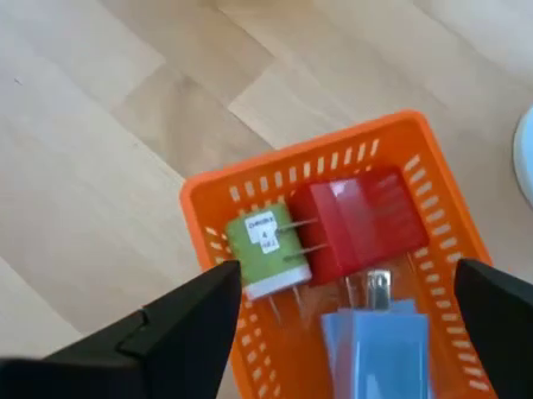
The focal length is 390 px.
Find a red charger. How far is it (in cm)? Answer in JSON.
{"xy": [356, 211], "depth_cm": 17.9}
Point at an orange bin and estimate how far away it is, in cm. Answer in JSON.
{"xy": [279, 362], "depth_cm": 19.6}
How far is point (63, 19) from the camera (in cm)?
23.4
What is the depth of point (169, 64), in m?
0.23
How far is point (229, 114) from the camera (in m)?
0.23
